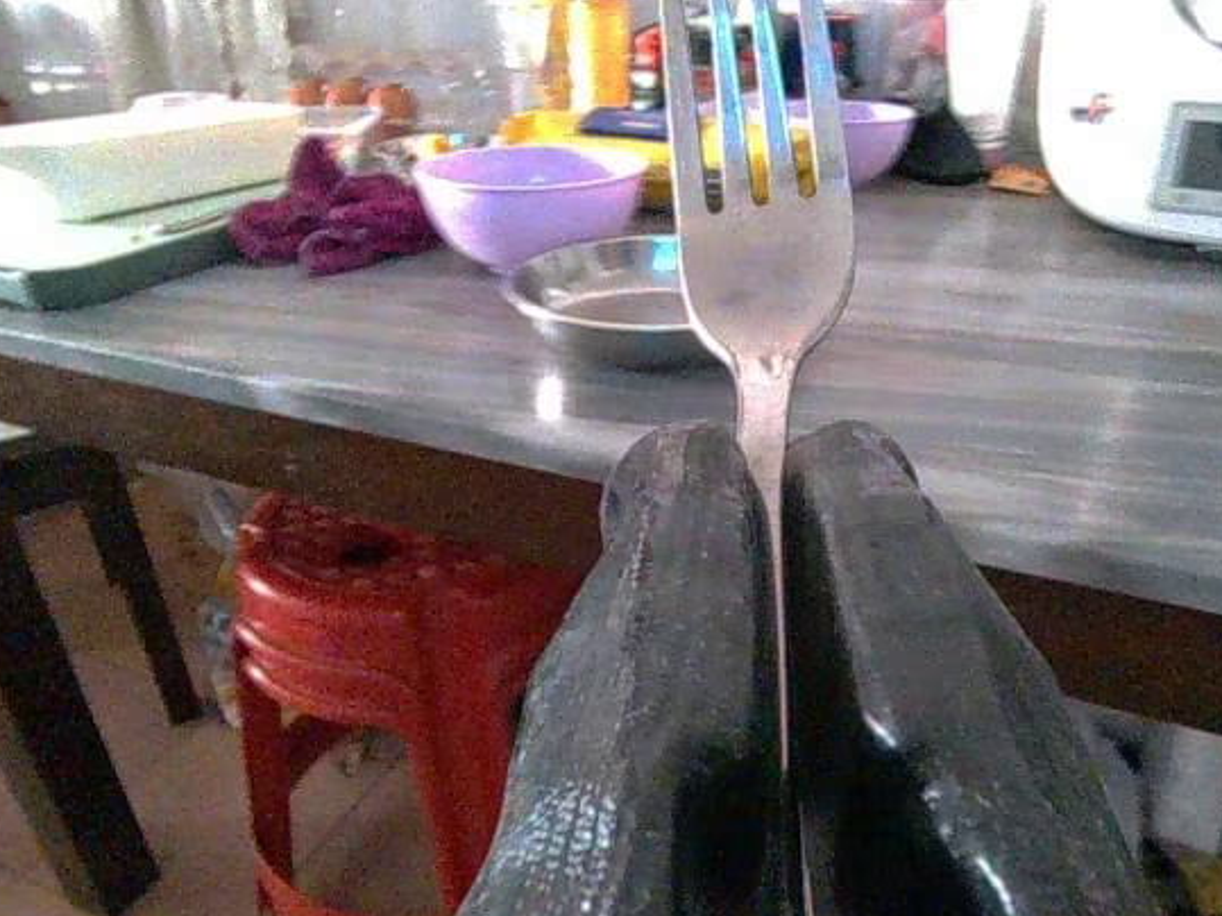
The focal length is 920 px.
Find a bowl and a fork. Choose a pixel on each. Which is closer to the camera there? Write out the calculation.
Bowl: pixel (504, 202), depth ≈ 51.4 cm
Fork: pixel (767, 257), depth ≈ 11.8 cm
Depths: 11.8 < 51.4
Answer: fork
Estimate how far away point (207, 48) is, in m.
1.16
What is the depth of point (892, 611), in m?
0.07
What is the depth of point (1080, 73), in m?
0.64
